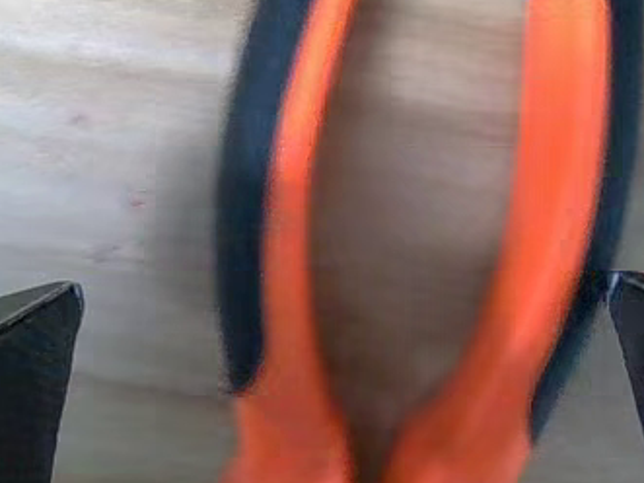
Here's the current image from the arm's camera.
> Is the spot at (34,351) out past 40 mm from the camera? Write 1 for yes and 0 for no.
1
> i need the depth for the orange-and-black pliers seen at (551,191)
101 mm
> Depth of the spot at (349,283) from the viewer?
116 mm
> how far away is the spot at (34,351) from the orange-and-black pliers seen at (551,191)
67 mm
> How far is the spot at (413,439) from me, looking through this camera?
115 mm
> Camera distance of the spot at (74,78)?
112 mm
